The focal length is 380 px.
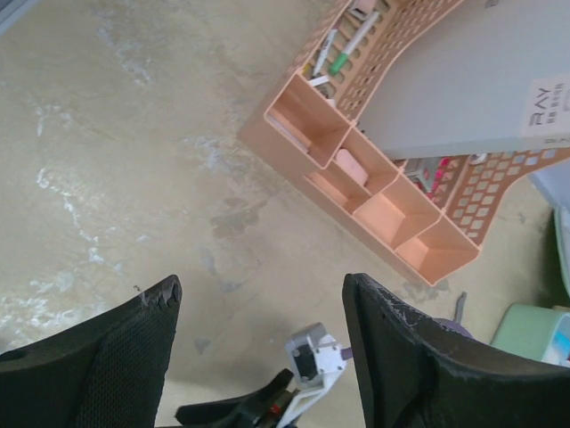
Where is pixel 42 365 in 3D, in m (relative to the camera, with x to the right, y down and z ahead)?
(-0.042, 0.026, 0.066)

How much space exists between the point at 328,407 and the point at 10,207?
1.383 ft

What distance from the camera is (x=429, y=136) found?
1.307 feet

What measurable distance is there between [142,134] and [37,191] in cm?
11.4

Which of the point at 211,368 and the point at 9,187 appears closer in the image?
the point at 9,187

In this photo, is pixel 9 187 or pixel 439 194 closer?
pixel 9 187

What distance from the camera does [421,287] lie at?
1.832ft

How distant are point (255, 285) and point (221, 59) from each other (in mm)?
267

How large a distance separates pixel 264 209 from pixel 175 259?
118 mm

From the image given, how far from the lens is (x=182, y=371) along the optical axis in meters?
0.41

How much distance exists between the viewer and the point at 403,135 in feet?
1.40

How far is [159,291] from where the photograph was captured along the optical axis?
0.406ft

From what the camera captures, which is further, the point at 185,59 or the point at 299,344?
the point at 185,59

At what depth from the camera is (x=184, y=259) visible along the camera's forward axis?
0.42 metres

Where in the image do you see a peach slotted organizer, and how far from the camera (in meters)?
(370, 178), 0.469 meters

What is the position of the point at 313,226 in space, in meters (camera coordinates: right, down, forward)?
(0.037, 0.017, 0.488)

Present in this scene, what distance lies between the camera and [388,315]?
0.10 meters

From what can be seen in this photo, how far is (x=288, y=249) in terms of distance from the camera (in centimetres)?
47.1
